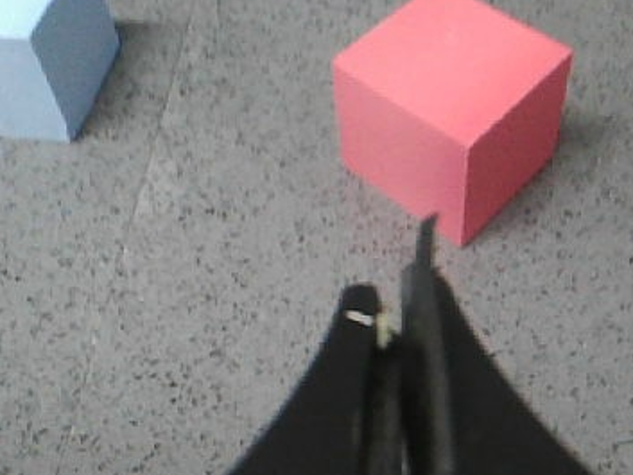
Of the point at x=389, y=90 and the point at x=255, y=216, the point at x=389, y=90 is higher.
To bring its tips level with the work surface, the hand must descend 0.168 m.
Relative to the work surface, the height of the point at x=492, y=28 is 0.060 m.
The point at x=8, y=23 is 0.058 m above the work surface.
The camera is 0.276 m above the work surface.
